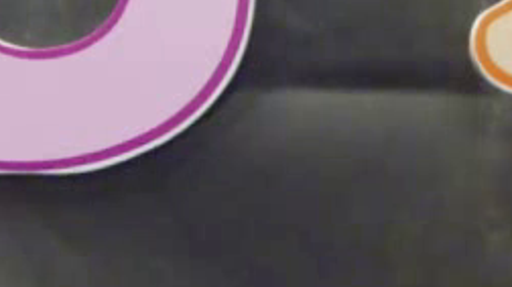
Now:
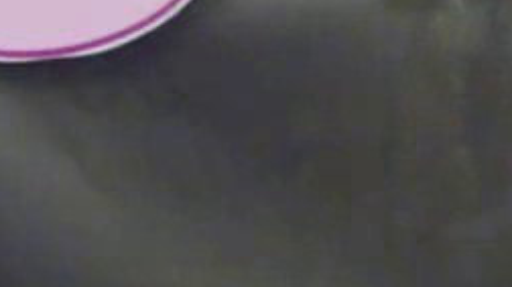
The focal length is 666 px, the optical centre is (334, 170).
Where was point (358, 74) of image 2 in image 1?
[426, 213]
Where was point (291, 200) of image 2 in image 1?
out of view
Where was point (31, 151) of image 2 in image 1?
[3, 284]
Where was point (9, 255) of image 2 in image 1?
out of view
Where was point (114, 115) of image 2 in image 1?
[105, 249]
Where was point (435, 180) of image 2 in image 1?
out of view
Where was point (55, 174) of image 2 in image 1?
out of view
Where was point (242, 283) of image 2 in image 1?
out of view
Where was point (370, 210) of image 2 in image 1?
out of view
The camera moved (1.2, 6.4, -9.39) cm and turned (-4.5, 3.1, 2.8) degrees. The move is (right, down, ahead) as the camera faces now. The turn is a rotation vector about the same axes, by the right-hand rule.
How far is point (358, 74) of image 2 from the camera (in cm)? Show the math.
Same point in image 1: (426, 213)
Lens distortion: too large to triangulate
Depth ~ 40.2 cm
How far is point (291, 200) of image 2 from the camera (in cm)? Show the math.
Same point in image 1: out of view, so can't triangulate
Depth ~ 41.2 cm
